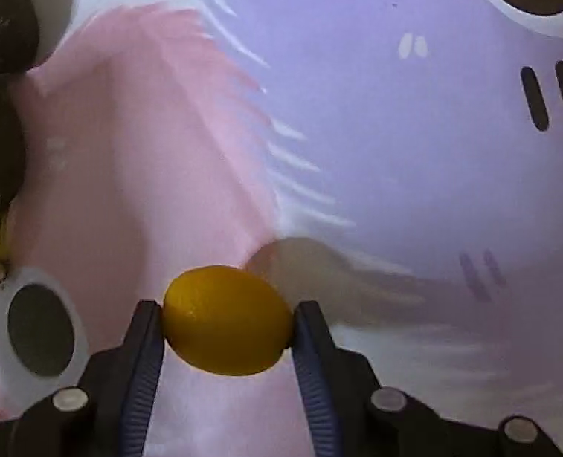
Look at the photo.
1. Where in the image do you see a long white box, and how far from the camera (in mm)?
Not in frame
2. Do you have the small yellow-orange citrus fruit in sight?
Yep
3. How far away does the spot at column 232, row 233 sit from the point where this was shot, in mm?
154
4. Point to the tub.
Not in the image
